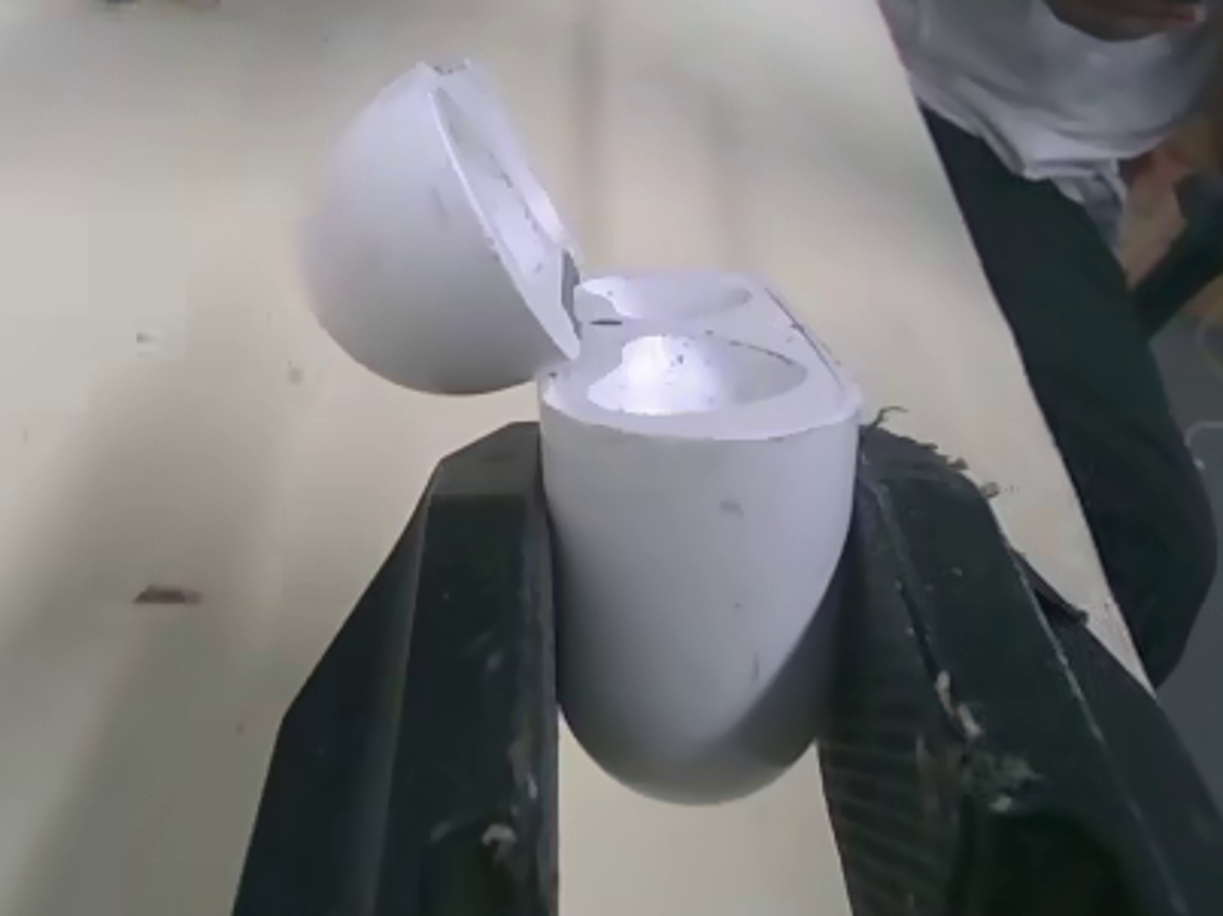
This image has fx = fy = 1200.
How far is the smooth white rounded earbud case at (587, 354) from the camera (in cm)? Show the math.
Physical span ≈ 5.2 cm
Edges: (413, 71), (817, 727)
Span in pixels = √((817 − 413)² + (727 − 71)²) = 770 px
Depth = focal length × physical span ÷ span in pixels = 1200 × 5.2 ÷ 770 = 8.1 cm
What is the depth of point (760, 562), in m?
0.073
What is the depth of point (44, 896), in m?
0.134
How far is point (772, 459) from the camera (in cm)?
7.1
